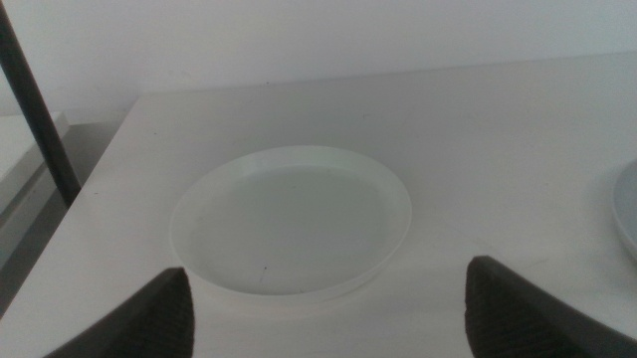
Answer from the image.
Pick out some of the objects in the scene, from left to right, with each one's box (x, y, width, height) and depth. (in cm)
1. black metal pole: [0, 0, 81, 206]; 36.1 cm
2. white round plate: [170, 146, 241, 156]; 36.1 cm

